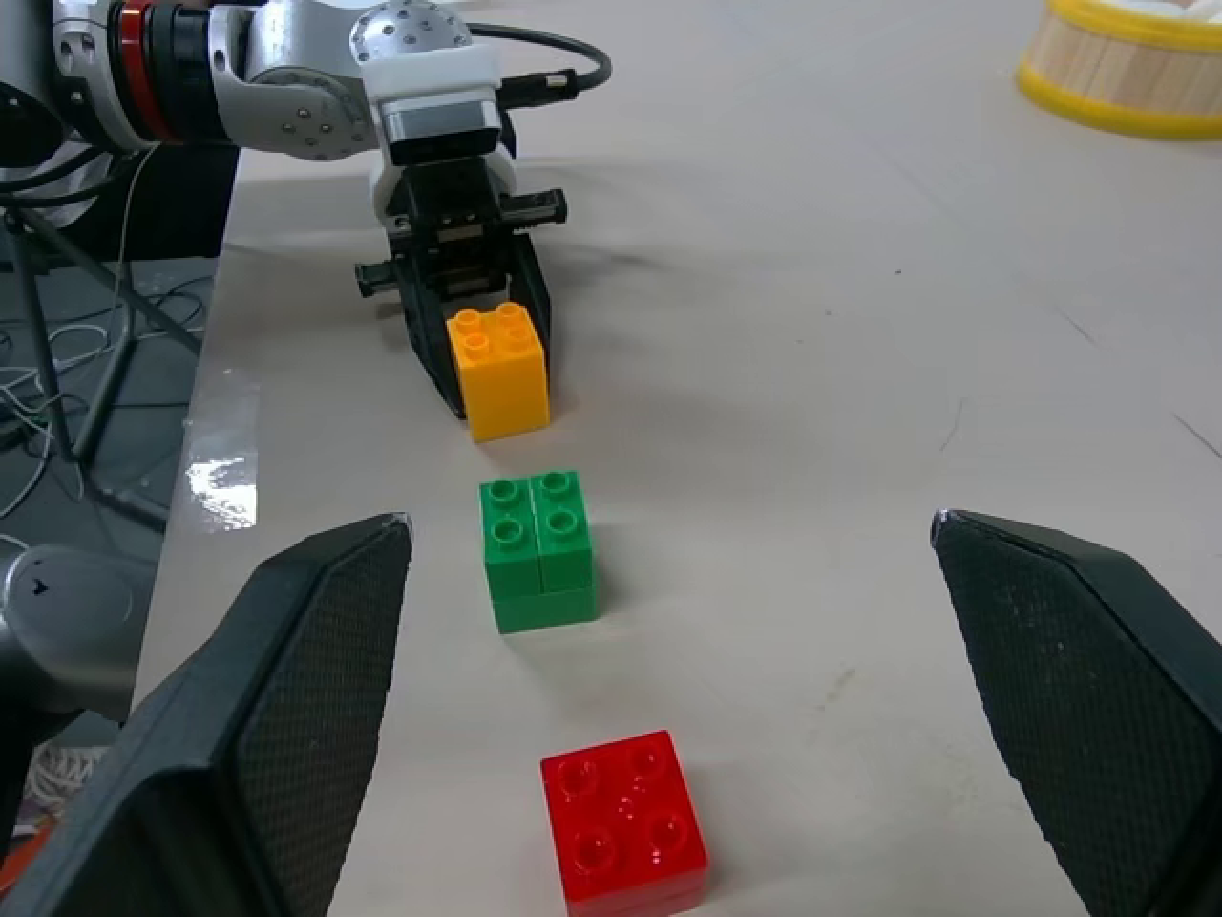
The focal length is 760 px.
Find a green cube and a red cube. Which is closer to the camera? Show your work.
Green cube: at (529, 554), depth: about 21.2 cm
Red cube: at (625, 824), depth: about 16.2 cm
Comparison: 16.2 < 21.2
Closer: red cube
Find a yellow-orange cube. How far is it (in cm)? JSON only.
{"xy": [499, 369], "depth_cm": 27.2}
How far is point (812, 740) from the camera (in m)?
0.21
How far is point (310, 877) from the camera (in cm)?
6.7
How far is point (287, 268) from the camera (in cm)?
38.1
